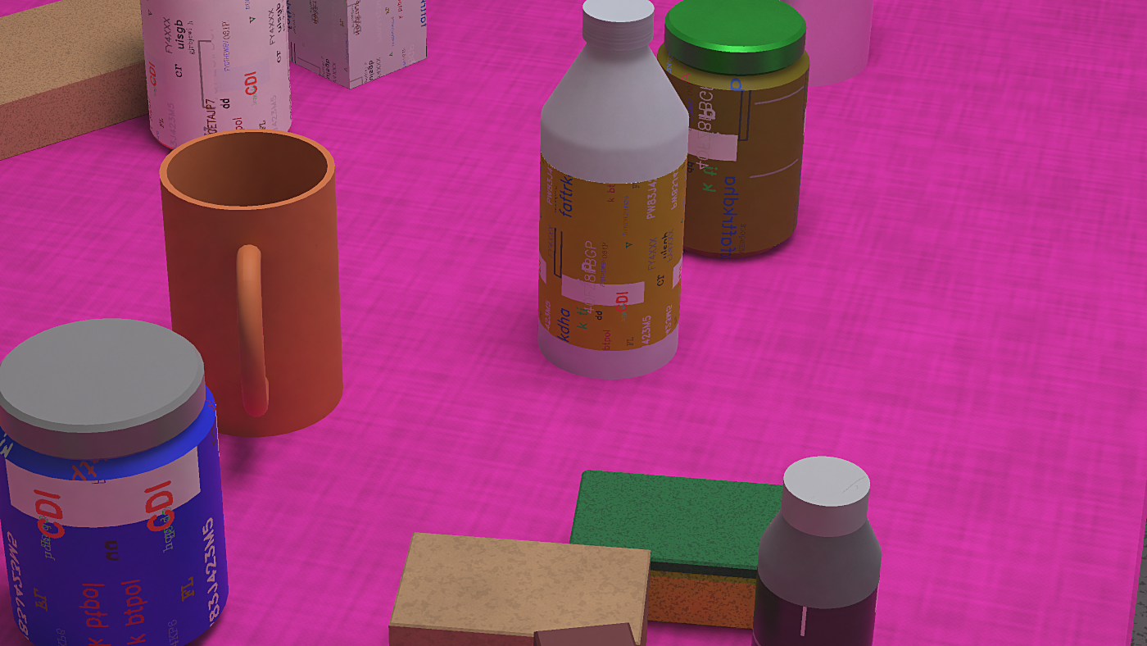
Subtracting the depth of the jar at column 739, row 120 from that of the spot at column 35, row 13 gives 20 centimeters.
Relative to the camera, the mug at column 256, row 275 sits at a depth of 94 centimeters.
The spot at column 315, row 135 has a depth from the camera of 125 centimeters.
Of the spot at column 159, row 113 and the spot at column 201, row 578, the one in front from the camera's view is the spot at column 201, row 578.
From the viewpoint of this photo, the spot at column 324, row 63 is 130 centimeters away.
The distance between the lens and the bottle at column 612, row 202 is 100 centimeters.
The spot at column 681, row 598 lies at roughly 89 centimeters from the camera.
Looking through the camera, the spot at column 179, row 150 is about 99 centimeters away.
